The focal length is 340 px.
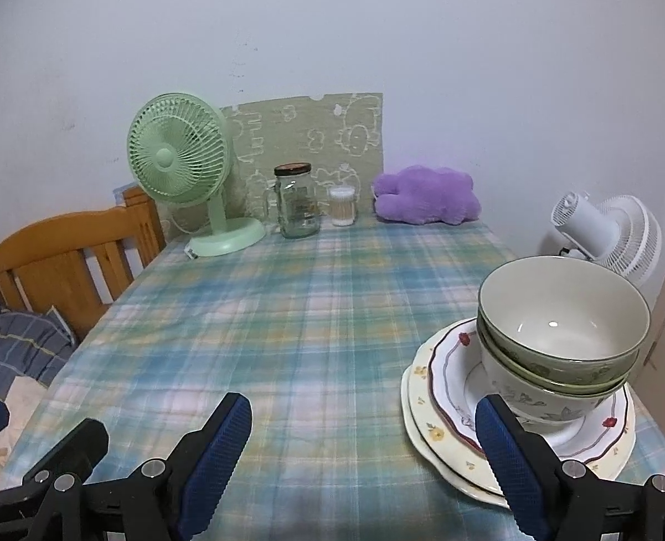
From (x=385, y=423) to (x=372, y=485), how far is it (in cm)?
6.3

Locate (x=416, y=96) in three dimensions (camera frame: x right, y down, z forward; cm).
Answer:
(17.3, -38.5, 66.5)

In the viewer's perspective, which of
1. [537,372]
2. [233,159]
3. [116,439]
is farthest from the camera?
[233,159]

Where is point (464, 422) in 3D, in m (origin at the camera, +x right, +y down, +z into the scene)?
(0.090, 0.104, 0.206)

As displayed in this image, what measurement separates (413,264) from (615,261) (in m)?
0.479

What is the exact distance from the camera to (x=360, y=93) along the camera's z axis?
66.8 centimetres

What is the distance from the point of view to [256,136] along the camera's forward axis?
71.1 cm

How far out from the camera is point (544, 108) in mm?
646

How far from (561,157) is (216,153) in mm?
794

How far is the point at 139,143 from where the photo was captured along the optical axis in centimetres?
50.8

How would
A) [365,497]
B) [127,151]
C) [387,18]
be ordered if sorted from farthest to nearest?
[387,18] → [127,151] → [365,497]

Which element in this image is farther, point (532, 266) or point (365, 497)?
point (532, 266)

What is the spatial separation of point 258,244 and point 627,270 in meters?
0.764

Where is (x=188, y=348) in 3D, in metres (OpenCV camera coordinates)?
(-0.179, 0.091, 0.386)

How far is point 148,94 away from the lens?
25.58 inches

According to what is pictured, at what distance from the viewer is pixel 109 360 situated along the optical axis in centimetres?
37.2

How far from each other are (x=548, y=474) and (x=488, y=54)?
824 mm

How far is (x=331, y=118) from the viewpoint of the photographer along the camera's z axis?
0.694 metres

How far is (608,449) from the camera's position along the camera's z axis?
0.508 feet

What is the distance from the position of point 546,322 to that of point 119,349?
19.34 inches

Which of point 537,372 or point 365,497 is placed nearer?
point 537,372

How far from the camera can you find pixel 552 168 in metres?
0.712

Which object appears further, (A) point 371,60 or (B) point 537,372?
(A) point 371,60
